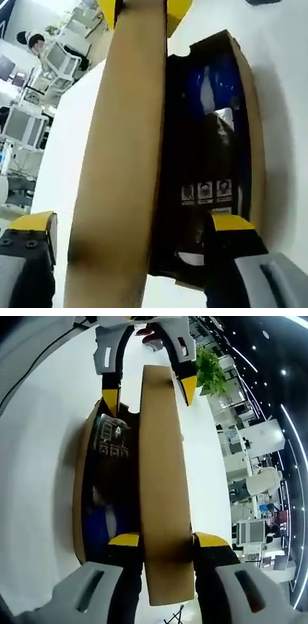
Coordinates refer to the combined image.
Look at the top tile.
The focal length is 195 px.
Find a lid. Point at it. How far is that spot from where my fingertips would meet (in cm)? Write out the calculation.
Where the fingertips would meet: at (122, 204), depth ≈ 12.4 cm
Lid: at (124, 163), depth ≈ 10.2 cm
Forward = object depth - fingertip depth = 10.2 - 12.4 = -2.2 cm
Right of the fingertips ≈ 0.2 cm
Down from the fingertips ≈ -3.3 cm
Distance = √(forward² + right² + down²) = √((-2.2)² + 0.2² + (-3.3)²) = 4.0 cm
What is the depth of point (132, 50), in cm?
13.1
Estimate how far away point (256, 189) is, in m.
0.156
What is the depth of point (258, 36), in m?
0.250
